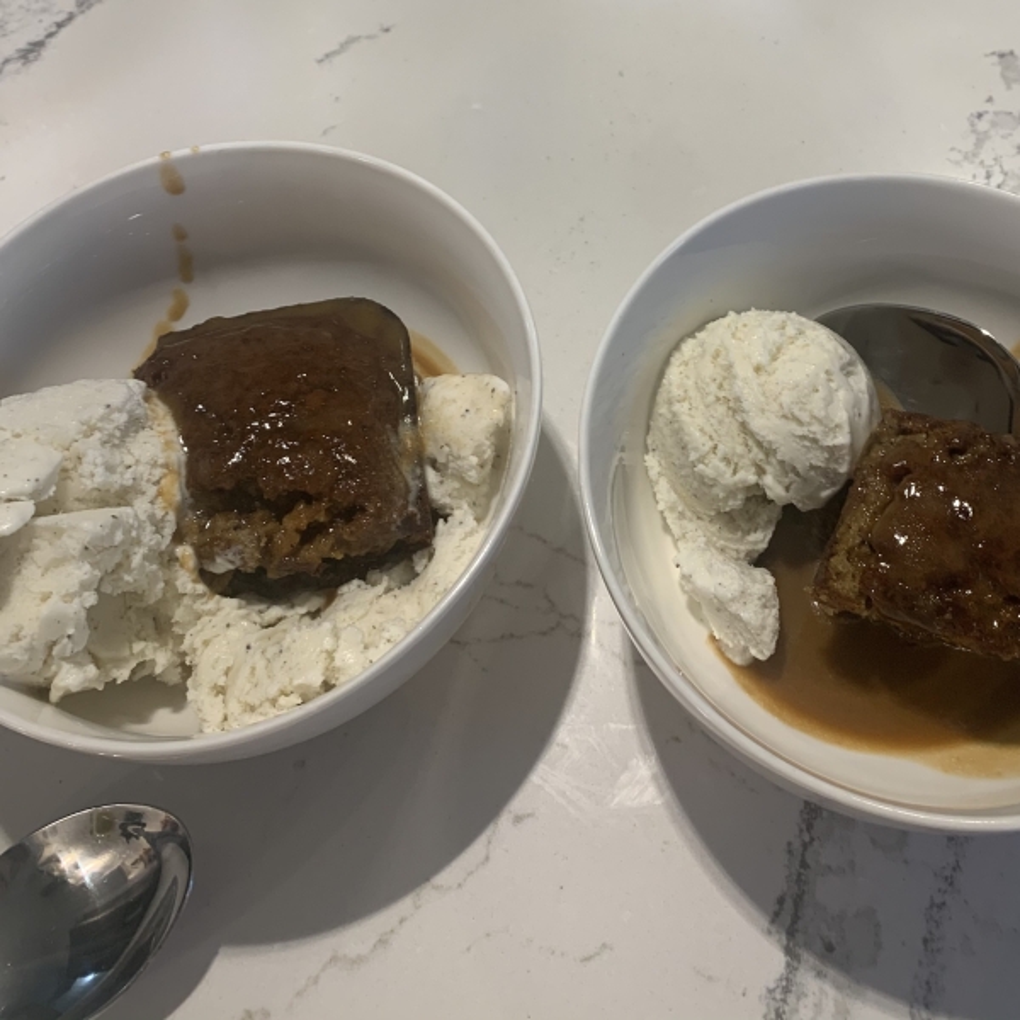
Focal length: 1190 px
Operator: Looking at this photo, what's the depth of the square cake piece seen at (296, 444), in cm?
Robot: 29.8
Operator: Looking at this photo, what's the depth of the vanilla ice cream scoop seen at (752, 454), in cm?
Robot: 30.3
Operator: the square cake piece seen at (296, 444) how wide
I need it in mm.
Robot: 71
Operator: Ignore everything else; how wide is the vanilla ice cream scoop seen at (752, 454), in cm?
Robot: 5.2
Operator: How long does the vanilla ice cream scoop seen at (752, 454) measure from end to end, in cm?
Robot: 8.7
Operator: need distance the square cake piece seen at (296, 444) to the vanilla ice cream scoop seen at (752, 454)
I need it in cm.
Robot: 11.6
